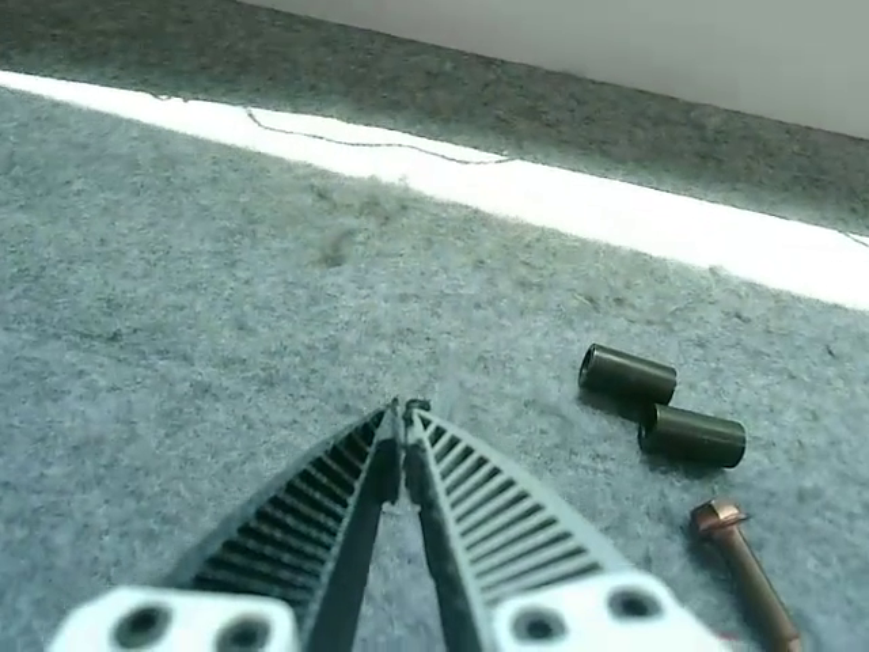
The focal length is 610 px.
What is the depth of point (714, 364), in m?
0.269
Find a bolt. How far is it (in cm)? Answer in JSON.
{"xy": [716, 519], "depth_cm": 20.6}
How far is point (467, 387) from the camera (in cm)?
24.2
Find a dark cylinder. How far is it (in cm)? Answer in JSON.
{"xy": [676, 433], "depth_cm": 22.6}
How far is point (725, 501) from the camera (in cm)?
21.0
